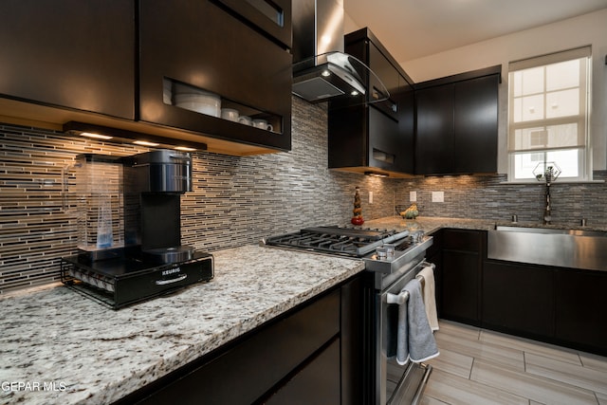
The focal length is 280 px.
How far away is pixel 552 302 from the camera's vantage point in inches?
86.9

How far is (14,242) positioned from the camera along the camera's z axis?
813mm

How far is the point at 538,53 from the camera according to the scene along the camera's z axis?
272cm

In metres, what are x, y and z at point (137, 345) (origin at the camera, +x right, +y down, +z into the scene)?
(-0.31, 0.27, 0.52)

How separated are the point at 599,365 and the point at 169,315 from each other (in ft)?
9.25

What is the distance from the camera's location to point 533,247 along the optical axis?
2270mm

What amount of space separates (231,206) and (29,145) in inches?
31.2

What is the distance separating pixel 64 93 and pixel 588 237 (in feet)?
9.99

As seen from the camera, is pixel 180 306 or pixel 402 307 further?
pixel 402 307

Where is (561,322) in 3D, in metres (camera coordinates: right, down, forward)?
(1.99, 0.93, 2.16)

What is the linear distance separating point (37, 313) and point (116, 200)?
365 millimetres

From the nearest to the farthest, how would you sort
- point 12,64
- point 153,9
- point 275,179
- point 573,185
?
point 12,64, point 153,9, point 275,179, point 573,185

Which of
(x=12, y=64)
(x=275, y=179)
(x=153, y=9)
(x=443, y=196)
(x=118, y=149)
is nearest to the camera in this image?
(x=12, y=64)

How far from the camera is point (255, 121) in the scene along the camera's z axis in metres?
1.13

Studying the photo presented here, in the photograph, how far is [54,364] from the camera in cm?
46

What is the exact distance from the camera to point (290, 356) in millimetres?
807

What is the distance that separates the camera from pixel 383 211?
318cm

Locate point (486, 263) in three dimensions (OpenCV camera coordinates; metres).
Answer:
(1.60, 0.53, 2.46)

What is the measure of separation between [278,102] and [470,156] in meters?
2.34

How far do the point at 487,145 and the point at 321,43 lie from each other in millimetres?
2006

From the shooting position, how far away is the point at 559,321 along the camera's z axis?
2.17 metres

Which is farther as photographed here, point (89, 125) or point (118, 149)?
point (118, 149)

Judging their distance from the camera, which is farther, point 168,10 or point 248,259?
point 248,259
